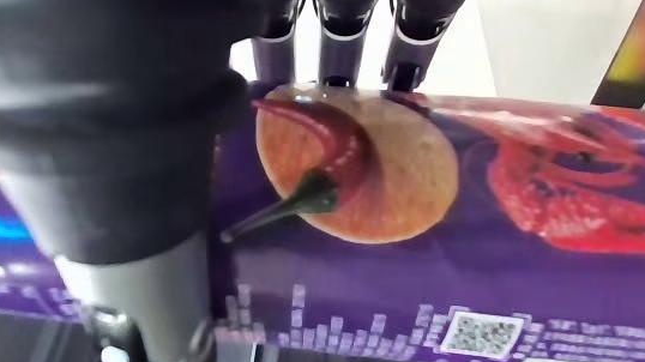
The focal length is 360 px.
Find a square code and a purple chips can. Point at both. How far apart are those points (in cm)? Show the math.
Square code: at (482, 333), depth ≈ 8.3 cm
Purple chips can: at (570, 272), depth ≈ 8.0 cm
Gap in the image plane ≈ 2.3 cm
Depth gap = 8.3 − 8.0 = 0.3 cm
Distance = √(gap in the image plane² + depth gap²) = √(2.3² + 0.3²) = 2.3 cm
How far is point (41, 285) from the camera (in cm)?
8.6
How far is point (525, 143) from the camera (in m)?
0.092
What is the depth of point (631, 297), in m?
0.079
